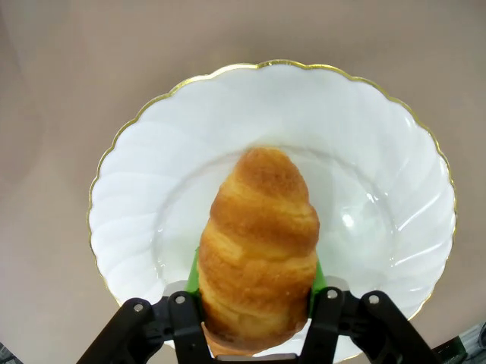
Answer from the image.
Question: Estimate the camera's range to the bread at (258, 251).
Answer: 9.9 centimeters

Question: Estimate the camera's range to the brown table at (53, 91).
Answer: 12.3 centimeters

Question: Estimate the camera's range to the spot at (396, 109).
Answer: 10.0 centimeters

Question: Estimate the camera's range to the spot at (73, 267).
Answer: 17.8 centimeters

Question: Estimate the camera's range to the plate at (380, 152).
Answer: 11.1 centimeters

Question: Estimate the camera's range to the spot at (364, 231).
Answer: 13.3 centimeters

